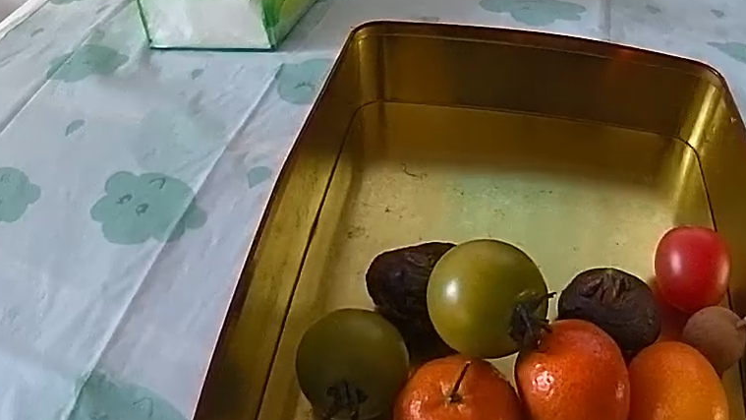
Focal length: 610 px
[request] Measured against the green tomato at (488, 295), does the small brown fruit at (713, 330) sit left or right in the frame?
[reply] Right.
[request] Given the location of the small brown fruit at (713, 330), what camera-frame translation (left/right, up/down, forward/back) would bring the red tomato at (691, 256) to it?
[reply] Right: 0.3cm; down: 2.7cm; back: 1.2cm.
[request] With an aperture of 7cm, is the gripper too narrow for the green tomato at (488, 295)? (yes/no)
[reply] No.
